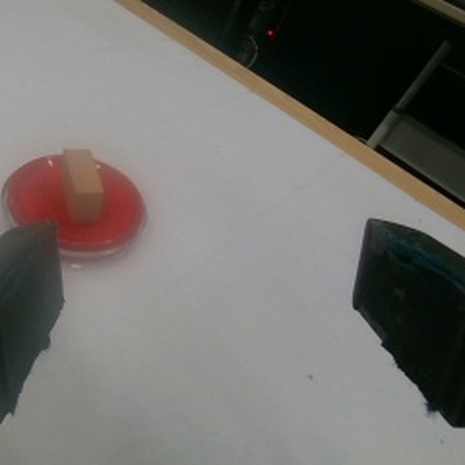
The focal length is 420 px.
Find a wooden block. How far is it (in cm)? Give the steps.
Pixel: (80, 173)
Edge pixels: (83, 150), (83, 221)
Size in pixels = 221 - 150 = 71 px
Real size ≈ 3.9 cm
Distance from the camera = focal length * real size / size in pixels = 420 * 3.9 / 71 = 23.1 cm
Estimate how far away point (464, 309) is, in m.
0.069
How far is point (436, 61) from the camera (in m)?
1.387
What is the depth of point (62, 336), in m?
0.191
